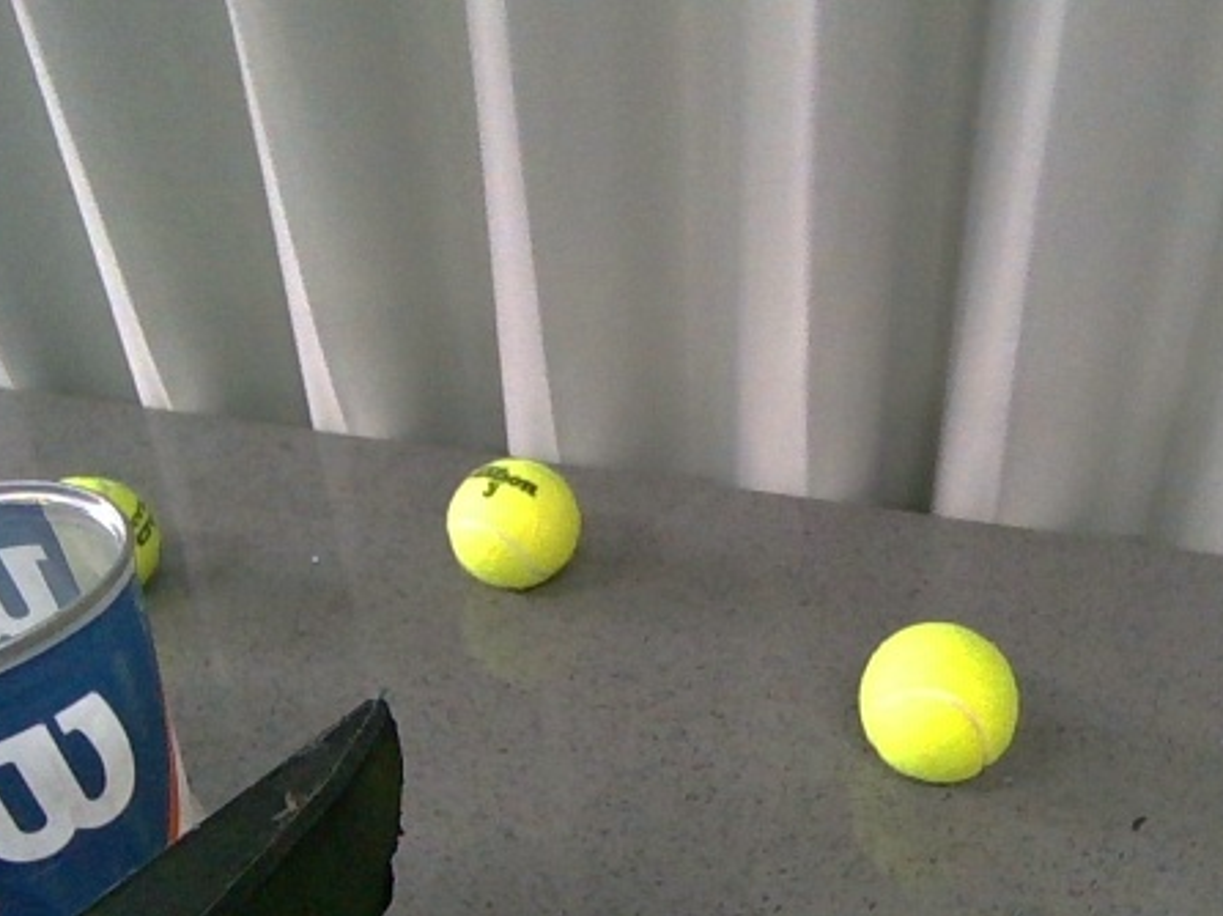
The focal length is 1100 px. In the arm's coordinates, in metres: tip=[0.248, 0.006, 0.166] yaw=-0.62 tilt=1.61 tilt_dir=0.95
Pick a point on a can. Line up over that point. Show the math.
Can: pixel (23, 700)
Going straight down, the gripper lands: below the image
Offset right in the image ≈ -0.161 m
Offset up in the image ≈ 0.101 m
Image right, in the arm's axes = (cos(yaw), sin(yaw)) = (cos(-0.62), sin(-0.62)) = (0.814, -0.581)
Image up, in the arm's axes = (-sin(yaw), cos(yaw)) = (0.581, 0.814)
Move = offset right * image right + offset up * image up = -0.161 * (0.814, -0.581) + 0.101 * (0.581, 0.814) = (-0.072, 0.176) m
Goal = tip + move = (0.248, 0.006) + (-0.072, 0.176) = (0.176, 0.182) m
Distance to move = sqrt((-0.072)^2 + 0.176^2) = 0.190 m
Lined up before moving (within 0.02 m)? 0.190 >= 0.02, so no
